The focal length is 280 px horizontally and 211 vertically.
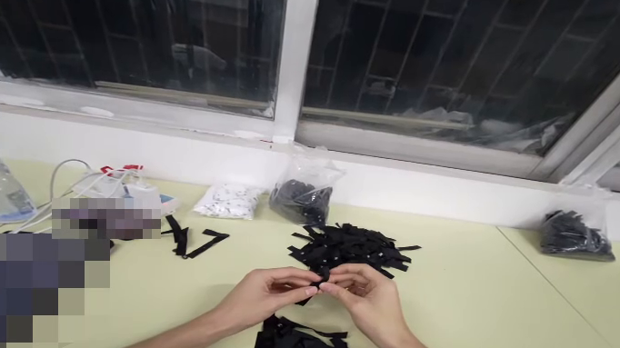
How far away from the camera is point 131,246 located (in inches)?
17.90

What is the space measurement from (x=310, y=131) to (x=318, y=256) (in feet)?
1.350

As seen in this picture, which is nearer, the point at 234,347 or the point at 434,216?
the point at 234,347

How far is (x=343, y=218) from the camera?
636 millimetres

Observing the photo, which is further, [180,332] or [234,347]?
[234,347]

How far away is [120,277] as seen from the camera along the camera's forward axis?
37.6 cm

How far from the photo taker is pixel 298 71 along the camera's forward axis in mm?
619

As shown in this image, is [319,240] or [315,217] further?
[315,217]

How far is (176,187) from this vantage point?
2.240 ft

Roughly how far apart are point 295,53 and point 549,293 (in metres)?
0.748

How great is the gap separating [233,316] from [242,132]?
545 millimetres

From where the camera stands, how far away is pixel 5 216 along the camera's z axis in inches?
18.96

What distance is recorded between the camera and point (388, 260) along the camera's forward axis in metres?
0.476

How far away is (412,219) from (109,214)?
26.02 inches

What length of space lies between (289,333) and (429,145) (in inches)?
24.85

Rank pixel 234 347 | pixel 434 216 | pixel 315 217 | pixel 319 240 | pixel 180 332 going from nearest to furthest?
pixel 180 332
pixel 234 347
pixel 319 240
pixel 315 217
pixel 434 216

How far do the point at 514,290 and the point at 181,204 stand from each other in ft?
2.223

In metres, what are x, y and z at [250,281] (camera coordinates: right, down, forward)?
(-0.072, 0.171, 0.316)

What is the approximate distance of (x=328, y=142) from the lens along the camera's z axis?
0.733 meters

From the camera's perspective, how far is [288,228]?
0.559m

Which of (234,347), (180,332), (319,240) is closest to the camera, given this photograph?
(180,332)

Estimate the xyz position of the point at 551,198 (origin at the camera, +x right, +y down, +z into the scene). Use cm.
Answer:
(54.2, 7.4, 62.8)

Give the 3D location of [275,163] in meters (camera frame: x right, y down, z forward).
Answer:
(-0.082, -0.028, 0.707)
